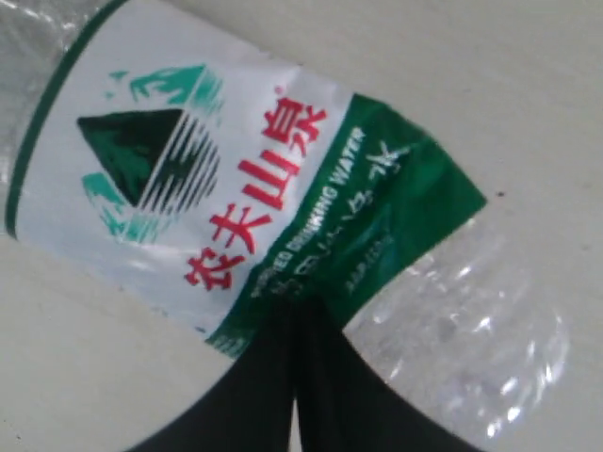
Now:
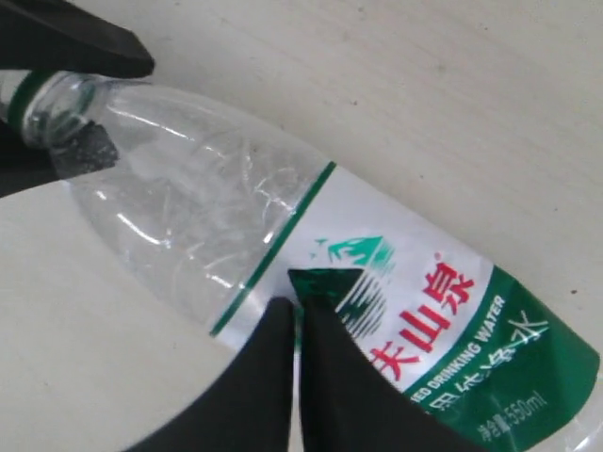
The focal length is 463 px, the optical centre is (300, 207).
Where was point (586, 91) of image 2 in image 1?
out of view
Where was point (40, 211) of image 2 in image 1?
out of view
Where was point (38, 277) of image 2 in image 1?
out of view
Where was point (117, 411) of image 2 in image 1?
out of view
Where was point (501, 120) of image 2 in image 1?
out of view
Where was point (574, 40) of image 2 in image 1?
out of view
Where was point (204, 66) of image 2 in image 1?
out of view
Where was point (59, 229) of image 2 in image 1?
out of view
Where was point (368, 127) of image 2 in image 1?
out of view
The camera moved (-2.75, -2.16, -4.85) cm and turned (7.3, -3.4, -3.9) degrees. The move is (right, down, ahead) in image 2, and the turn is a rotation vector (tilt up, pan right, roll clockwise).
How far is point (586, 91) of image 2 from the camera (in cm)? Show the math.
Match in image 1: out of view, so can't triangulate
Estimated depth ≈ 14.0 cm
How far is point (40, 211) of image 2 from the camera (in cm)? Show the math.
Match in image 1: out of view, so can't triangulate
Estimated depth ≈ 19.7 cm
